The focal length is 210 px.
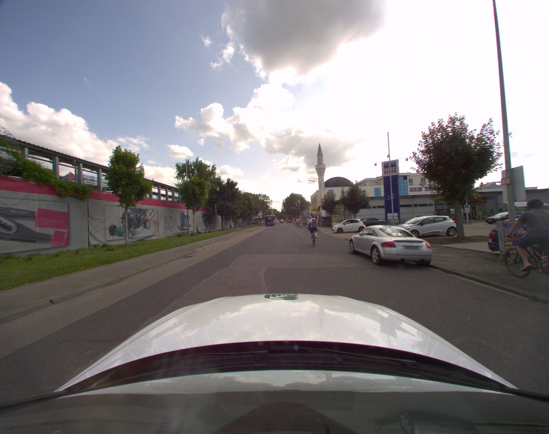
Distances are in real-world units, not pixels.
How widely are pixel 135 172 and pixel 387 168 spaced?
1904cm

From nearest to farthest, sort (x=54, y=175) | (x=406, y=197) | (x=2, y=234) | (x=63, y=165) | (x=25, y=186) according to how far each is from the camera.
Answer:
(x=2, y=234) → (x=25, y=186) → (x=54, y=175) → (x=63, y=165) → (x=406, y=197)

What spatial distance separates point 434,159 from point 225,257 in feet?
41.9

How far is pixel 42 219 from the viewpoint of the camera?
11.2 m

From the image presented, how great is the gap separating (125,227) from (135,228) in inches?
43.5

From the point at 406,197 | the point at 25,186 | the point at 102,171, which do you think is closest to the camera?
the point at 25,186

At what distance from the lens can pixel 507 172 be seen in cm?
622

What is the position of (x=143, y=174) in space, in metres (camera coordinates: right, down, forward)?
(-9.41, -2.84, 14.29)

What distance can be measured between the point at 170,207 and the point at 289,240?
52.2 ft

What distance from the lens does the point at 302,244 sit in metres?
12.7

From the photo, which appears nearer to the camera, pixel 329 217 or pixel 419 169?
pixel 419 169

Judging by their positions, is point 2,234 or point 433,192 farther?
point 433,192

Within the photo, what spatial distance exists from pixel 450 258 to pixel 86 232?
2002cm

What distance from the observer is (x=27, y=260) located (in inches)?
377

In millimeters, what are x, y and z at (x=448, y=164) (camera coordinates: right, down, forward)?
(9507, -2853, 11512)

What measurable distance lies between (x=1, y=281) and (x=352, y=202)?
1160 inches

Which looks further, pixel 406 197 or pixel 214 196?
pixel 406 197

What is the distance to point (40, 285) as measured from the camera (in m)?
6.16

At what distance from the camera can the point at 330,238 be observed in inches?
687

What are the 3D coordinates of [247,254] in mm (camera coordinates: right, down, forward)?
(-1483, 1821, 9751)

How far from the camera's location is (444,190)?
1262 cm

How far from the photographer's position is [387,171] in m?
16.8

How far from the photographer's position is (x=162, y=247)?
13536mm
